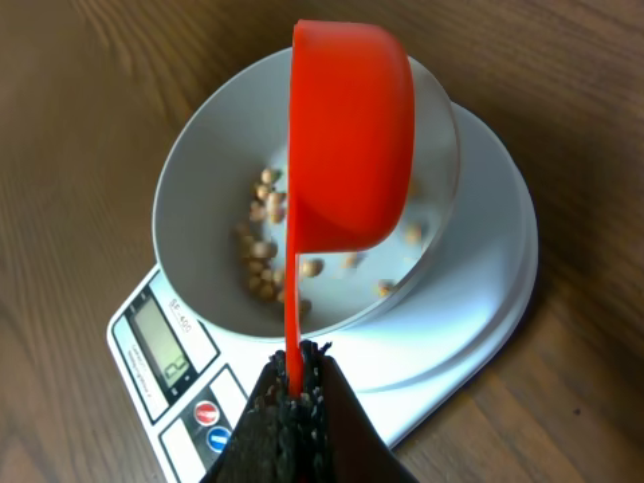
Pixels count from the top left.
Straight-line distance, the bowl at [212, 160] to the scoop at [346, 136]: 106mm.
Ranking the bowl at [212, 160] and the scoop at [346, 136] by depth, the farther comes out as the bowl.
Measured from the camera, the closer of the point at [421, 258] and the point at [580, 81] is the point at [421, 258].
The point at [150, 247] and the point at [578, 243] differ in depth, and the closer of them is the point at [578, 243].
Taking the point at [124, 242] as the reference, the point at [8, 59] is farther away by 181mm.
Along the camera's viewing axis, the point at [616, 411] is 169mm out.
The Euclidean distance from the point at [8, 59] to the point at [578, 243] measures 594mm.
